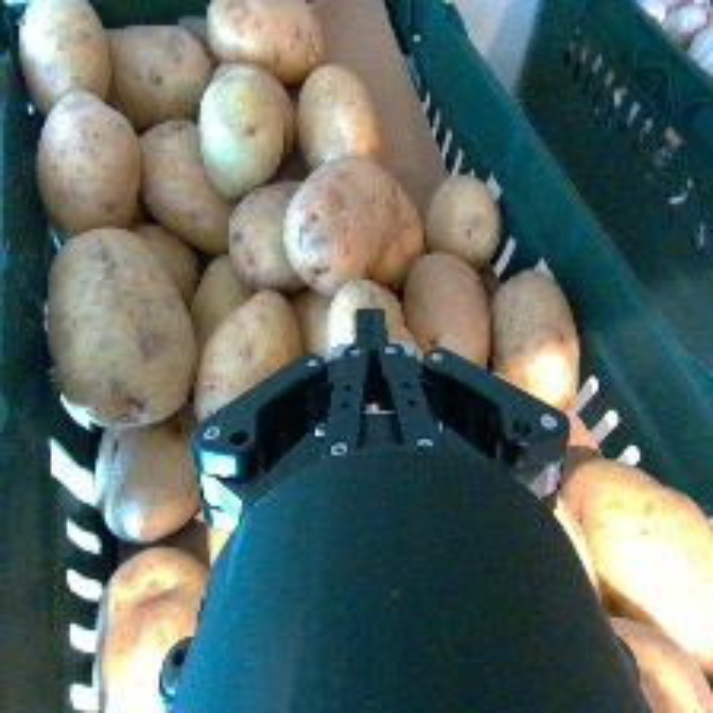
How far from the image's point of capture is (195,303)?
34.3 cm

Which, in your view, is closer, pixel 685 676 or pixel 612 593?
pixel 685 676

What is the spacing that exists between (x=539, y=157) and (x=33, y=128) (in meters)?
0.384

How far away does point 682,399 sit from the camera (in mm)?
255

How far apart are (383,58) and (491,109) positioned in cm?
13.6

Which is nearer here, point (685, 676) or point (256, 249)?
point (685, 676)

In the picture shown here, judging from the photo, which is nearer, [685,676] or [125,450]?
[685,676]

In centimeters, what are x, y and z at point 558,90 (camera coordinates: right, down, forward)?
(26.3, -25.1, 55.0)

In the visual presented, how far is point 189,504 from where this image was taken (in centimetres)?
27.9

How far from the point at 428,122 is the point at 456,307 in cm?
18.3

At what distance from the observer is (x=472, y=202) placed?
352 millimetres

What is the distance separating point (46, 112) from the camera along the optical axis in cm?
33.3

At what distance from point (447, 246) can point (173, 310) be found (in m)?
0.214

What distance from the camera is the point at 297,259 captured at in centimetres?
28.5

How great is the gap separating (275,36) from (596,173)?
1.285 ft

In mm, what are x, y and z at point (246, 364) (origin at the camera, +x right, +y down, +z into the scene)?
(-67, 6, 276)

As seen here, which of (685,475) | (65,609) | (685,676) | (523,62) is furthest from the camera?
(523,62)

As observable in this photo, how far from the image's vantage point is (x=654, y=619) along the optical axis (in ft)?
0.719

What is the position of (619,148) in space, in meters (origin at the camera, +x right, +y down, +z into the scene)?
(0.302, -0.174, 0.486)

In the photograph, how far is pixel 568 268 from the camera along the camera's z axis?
1.036 feet

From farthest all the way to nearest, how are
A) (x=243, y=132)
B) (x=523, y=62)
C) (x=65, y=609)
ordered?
1. (x=523, y=62)
2. (x=243, y=132)
3. (x=65, y=609)

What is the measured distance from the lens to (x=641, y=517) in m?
0.234
